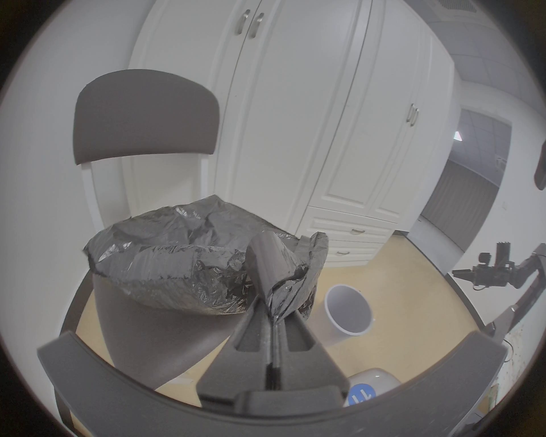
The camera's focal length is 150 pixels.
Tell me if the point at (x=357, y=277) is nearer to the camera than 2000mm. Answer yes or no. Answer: Yes.
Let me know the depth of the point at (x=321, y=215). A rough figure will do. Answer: About 698mm.
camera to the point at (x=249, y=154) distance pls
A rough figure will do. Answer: About 490mm.
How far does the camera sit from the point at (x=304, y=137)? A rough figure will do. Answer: About 485mm.
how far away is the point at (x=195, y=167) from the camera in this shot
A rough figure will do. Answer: About 474mm.
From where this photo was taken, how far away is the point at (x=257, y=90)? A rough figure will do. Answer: About 374mm.
